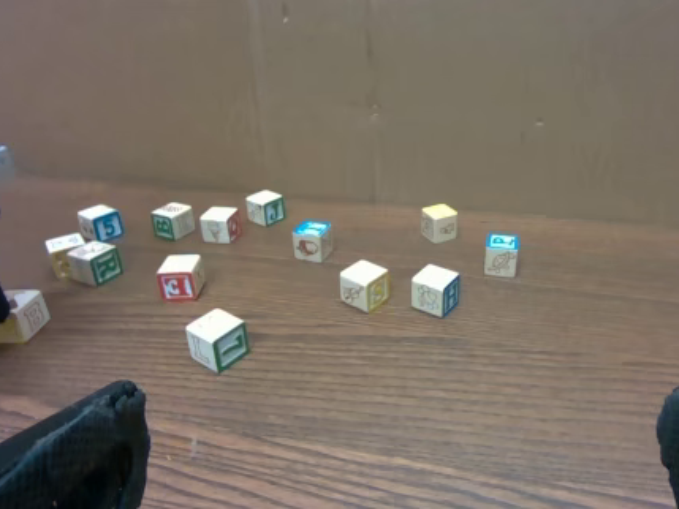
**Question:** To center the gripper on the pale hammer-printed wooden cube at column 217, row 332, go left or right?
(1) left
(2) right
**Answer:** (1)

**Question:** Tool tip moves 90 millimeters along its heading. Still short of the pale hammer-printed wooden cube at column 217, row 332 afterwards?
(1) No
(2) Yes
**Answer:** (2)

